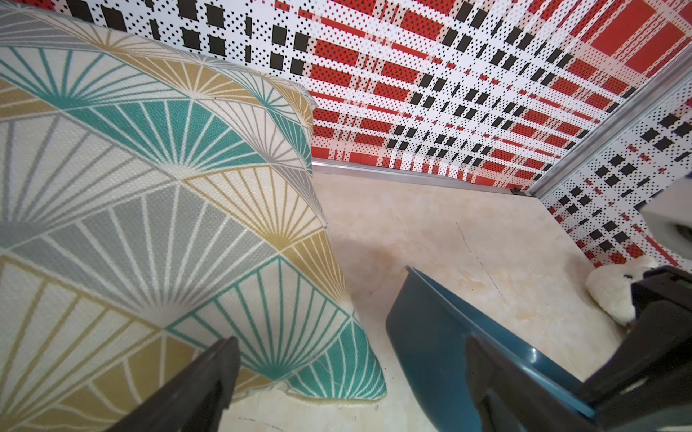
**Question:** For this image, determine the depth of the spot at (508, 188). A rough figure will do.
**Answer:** 0.72m.

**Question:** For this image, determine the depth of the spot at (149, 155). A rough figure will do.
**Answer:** 0.15m.

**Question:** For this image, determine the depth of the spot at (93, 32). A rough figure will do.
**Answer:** 0.20m.

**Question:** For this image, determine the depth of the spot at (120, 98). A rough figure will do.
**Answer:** 0.16m.

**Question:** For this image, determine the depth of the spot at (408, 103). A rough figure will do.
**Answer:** 0.47m.

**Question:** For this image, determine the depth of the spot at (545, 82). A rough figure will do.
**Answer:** 0.49m.

